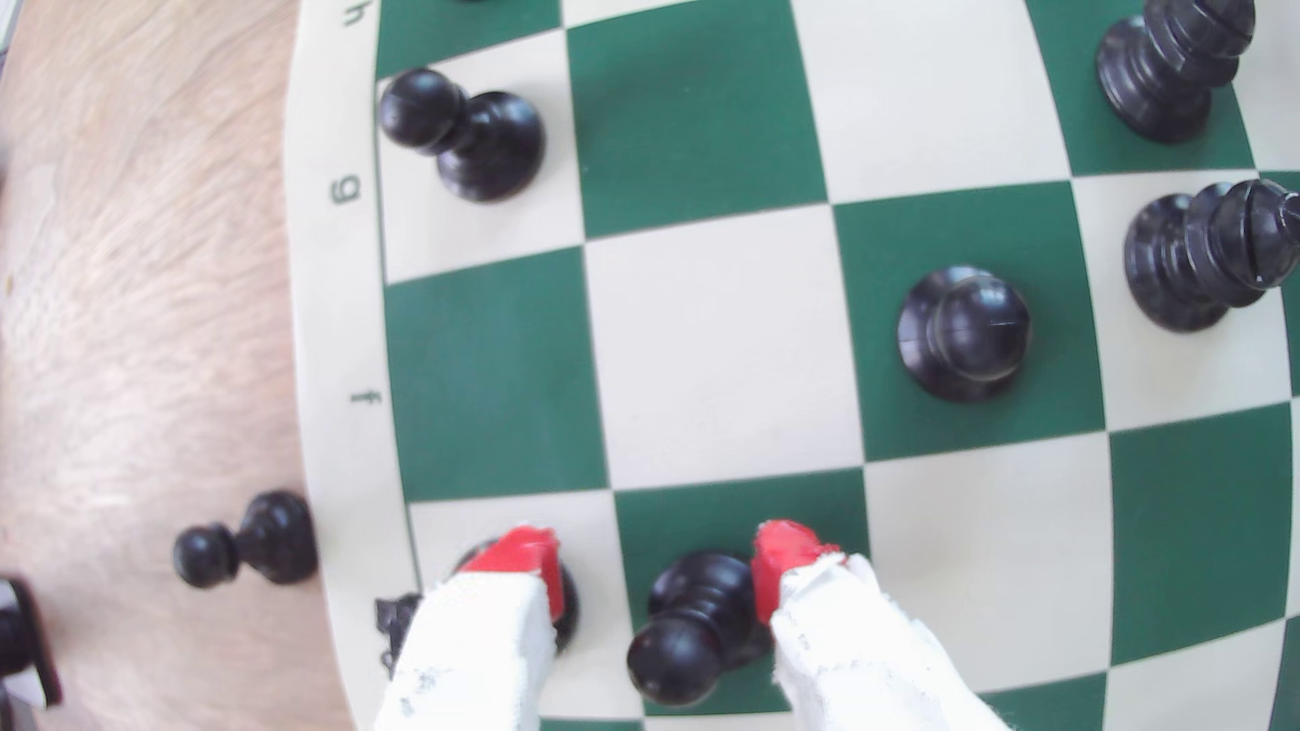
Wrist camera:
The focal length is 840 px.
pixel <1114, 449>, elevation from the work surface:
0.0 cm
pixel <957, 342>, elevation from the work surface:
2.9 cm
